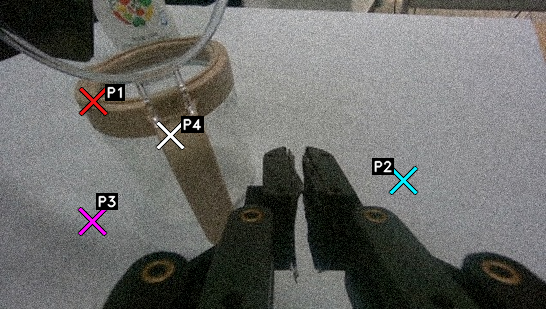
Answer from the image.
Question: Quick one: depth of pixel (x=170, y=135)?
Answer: 10.7 cm

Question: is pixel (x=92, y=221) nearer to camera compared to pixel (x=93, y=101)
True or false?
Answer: False

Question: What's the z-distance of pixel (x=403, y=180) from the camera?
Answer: 18.9 cm

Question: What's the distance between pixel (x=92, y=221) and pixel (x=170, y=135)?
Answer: 13.6 cm

